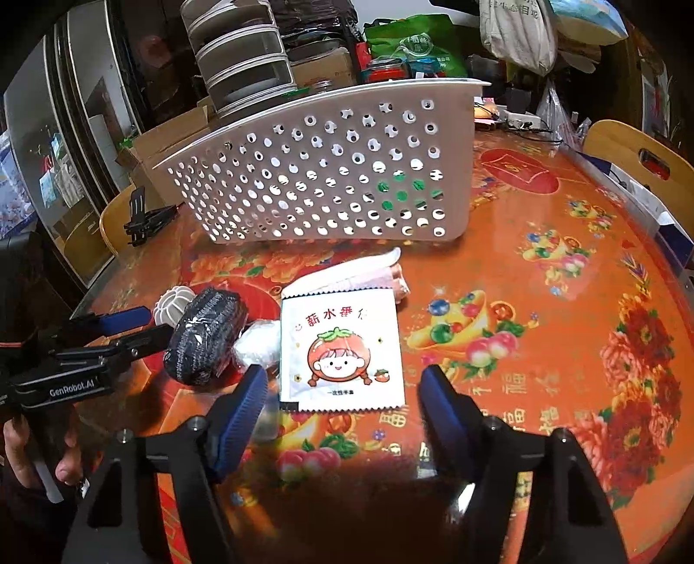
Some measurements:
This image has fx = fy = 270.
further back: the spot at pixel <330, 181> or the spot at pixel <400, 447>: The spot at pixel <330, 181>
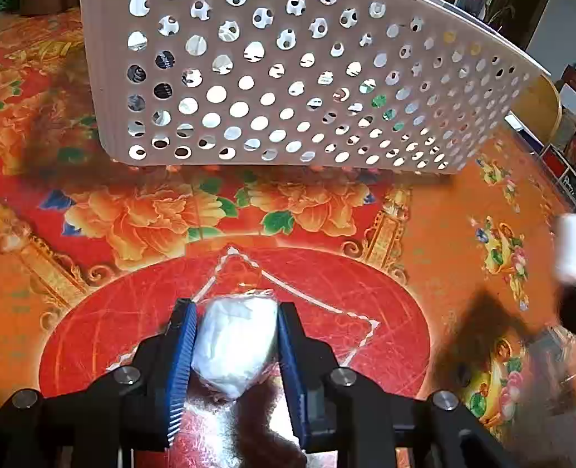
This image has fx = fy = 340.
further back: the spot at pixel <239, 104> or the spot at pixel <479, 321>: The spot at pixel <479, 321>
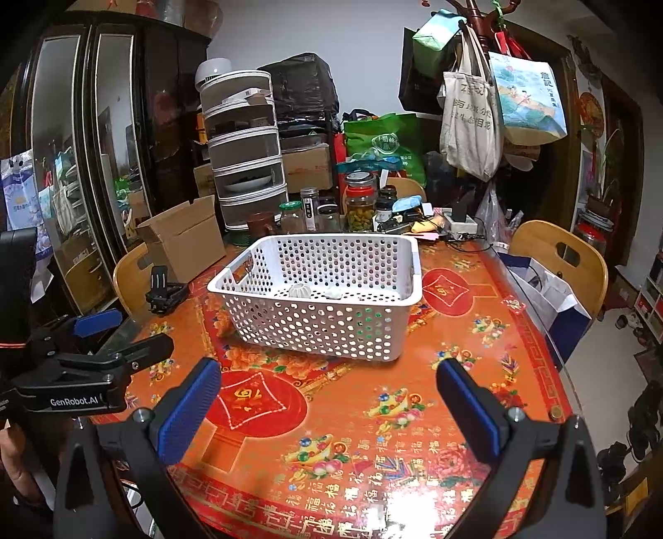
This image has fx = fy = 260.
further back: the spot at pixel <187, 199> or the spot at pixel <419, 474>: The spot at pixel <187, 199>
